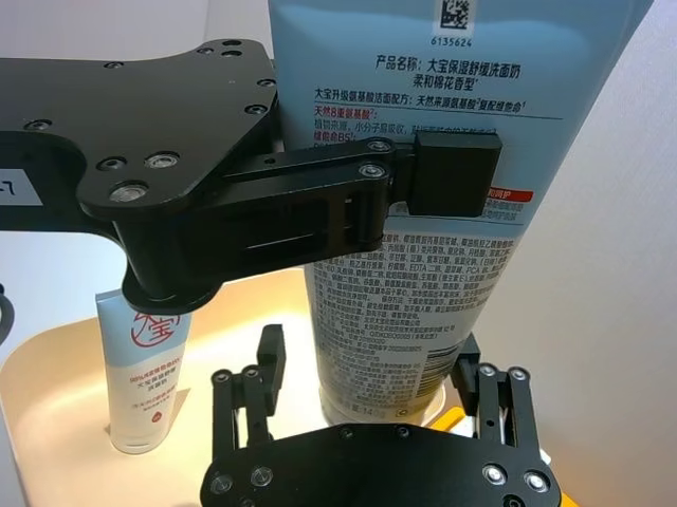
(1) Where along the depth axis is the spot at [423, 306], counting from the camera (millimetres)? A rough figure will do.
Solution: 117mm
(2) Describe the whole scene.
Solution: A black gripper is near a large blue-and-white tube covered in Chinese text, seen close to the camera. A second, smaller-looking tube with a red round logo stands to the left in a cream-coloured container. The surrounding surfaces are pale and plain.
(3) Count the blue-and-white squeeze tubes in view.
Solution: There are two blue-and-white squeeze tubes.
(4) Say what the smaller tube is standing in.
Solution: The smaller tube is standing in a cream-coloured tray or bin.
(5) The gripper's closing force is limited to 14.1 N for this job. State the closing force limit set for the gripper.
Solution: The closing force limit is 14.1 N.
